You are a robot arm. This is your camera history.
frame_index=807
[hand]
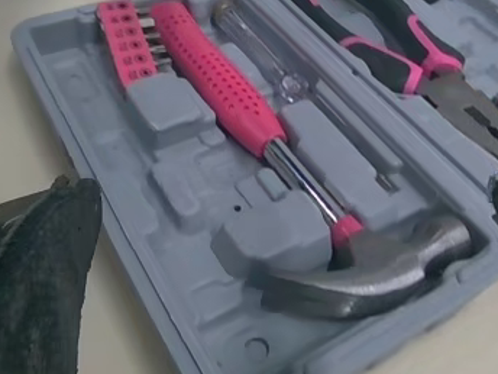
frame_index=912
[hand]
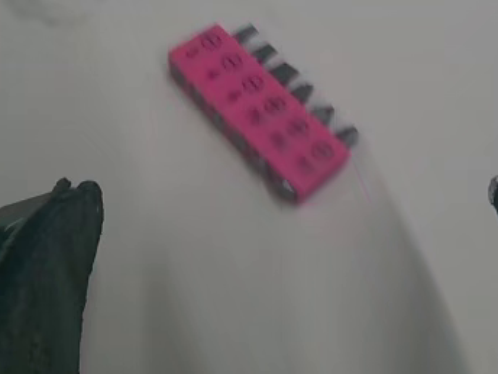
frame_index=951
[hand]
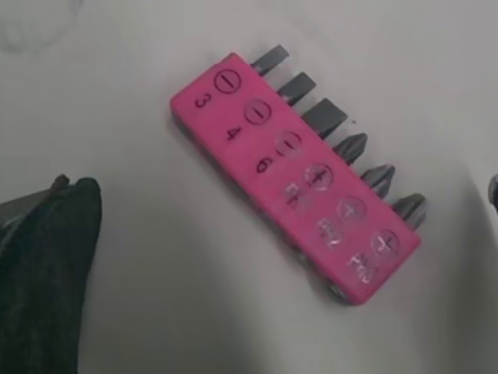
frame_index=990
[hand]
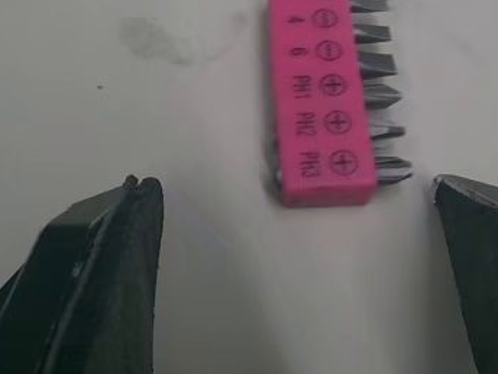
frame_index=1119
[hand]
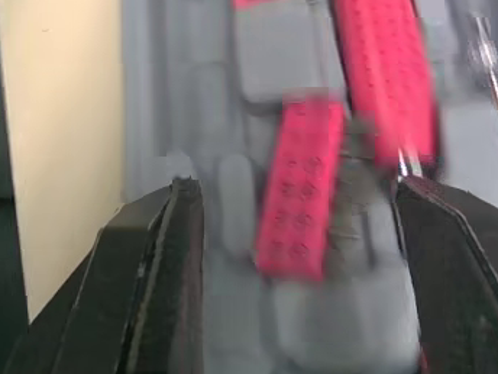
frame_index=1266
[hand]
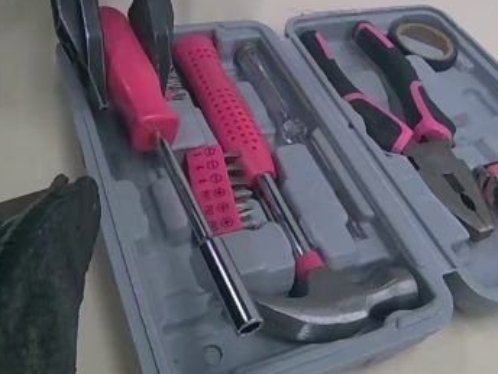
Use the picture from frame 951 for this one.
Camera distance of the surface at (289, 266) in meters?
0.106
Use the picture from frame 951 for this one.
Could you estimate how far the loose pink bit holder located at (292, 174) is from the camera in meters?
0.101
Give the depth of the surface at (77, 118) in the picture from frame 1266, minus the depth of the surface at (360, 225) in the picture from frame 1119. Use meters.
0.105
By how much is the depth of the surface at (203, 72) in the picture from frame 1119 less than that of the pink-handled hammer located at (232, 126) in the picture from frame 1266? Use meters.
0.097
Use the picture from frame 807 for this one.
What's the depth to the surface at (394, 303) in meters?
0.185
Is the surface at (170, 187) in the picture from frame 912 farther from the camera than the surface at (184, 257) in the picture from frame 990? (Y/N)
Y
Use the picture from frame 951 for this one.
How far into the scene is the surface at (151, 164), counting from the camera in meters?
0.109
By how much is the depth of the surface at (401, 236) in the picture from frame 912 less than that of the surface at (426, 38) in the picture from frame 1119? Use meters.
0.023
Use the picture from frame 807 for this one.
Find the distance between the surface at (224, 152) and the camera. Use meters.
0.227
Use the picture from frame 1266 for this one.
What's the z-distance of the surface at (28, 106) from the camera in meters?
0.274
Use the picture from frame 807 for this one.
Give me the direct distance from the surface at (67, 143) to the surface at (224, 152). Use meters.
0.059
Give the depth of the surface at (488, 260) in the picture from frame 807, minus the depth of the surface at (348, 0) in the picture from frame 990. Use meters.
0.084
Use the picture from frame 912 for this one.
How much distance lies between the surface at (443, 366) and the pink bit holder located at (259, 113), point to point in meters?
0.069
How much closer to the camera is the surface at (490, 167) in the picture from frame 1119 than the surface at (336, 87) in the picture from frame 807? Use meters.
0.102
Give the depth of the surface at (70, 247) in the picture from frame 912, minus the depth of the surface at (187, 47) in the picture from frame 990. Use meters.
-0.034
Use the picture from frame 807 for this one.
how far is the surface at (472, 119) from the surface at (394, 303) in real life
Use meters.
0.102
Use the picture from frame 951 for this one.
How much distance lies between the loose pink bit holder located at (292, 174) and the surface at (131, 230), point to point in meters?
0.031
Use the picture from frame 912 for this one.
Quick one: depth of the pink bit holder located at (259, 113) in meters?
0.138
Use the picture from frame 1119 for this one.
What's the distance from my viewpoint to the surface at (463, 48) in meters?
0.159
